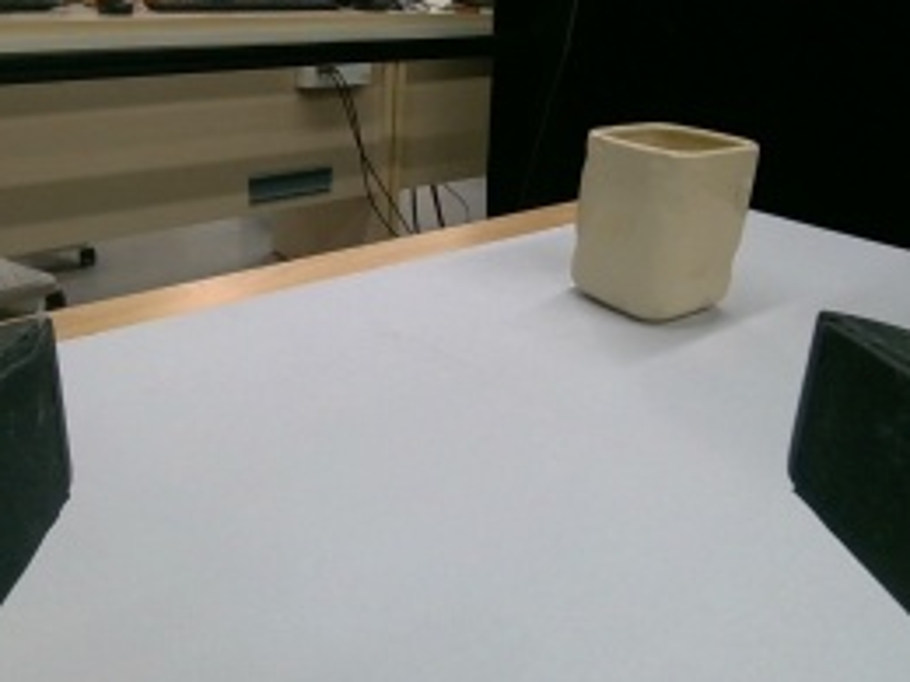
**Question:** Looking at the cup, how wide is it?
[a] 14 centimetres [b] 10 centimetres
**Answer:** [b] 10 centimetres

